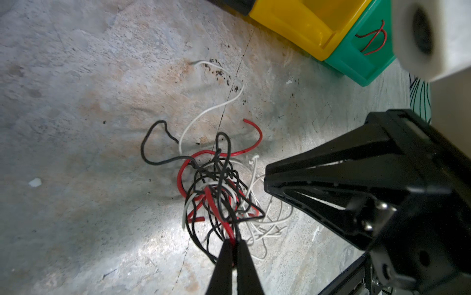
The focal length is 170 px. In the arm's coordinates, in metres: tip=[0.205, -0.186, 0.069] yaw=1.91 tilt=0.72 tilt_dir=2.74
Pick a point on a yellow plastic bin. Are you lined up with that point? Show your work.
Yellow plastic bin: at (314, 22)
Going straight down, the gripper lands at: (194, 216)
Error right in the image ≈ 0.115 m
Error up in the image ≈ 0.182 m
Image right, in the arm's axes = (cos(yaw), sin(yaw)) = (cos(1.91), sin(1.91)) = (-0.333, 0.943)
Image up, in the arm's axes = (-sin(yaw), cos(yaw)) = (-0.943, -0.333)
Move = error right · image right + error up · image up = 0.115 · (-0.333, 0.943) + 0.182 · (-0.943, -0.333) = (-0.210, 0.048) m
Goal = tip + move = (0.205, -0.186) + (-0.210, 0.048) = (-0.005, -0.138) m
Distance to move = √((-0.210)² + 0.048²) = 0.215 m
Lined up (within 0.02 m)? 0.215 ≥ 0.02, so no
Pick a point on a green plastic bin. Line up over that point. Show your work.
Green plastic bin: at (360, 66)
Going straight down, the gripper lands at: (194, 216)
Error right in the image ≈ 0.233 m
Error up in the image ≈ 0.170 m
Image right, in the arm's axes = (cos(yaw), sin(yaw)) = (cos(1.91), sin(1.91)) = (-0.333, 0.943)
Image up, in the arm's axes = (-sin(yaw), cos(yaw)) = (-0.943, -0.333)
Move = error right · image right + error up · image up = 0.233 · (-0.333, 0.943) + 0.170 · (-0.943, -0.333) = (-0.238, 0.163) m
Goal = tip + move = (0.205, -0.186) + (-0.238, 0.163) = (-0.033, -0.023) m
Distance to move = √((-0.238)² + 0.163²) = 0.288 m
Lined up already (within 0.02 m)? 0.288 ≥ 0.02, so no
